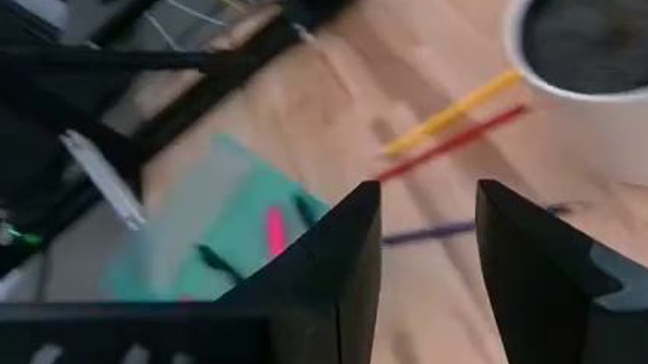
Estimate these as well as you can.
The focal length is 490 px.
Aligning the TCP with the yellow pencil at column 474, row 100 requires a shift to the right.
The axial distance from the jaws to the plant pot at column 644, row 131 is 150 mm.
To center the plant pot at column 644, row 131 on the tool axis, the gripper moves 130 mm right and 45 mm down.
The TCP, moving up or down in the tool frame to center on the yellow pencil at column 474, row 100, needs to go 94 mm down.
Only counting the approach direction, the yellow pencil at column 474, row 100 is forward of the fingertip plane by 349 mm.
